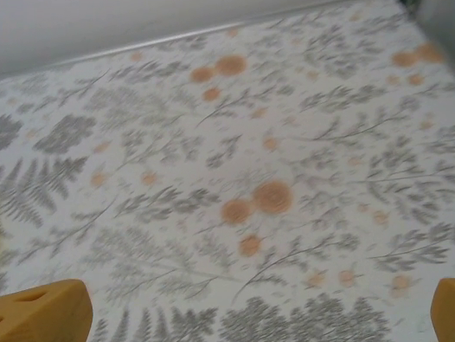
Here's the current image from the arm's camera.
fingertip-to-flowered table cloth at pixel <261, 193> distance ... 261 millimeters.
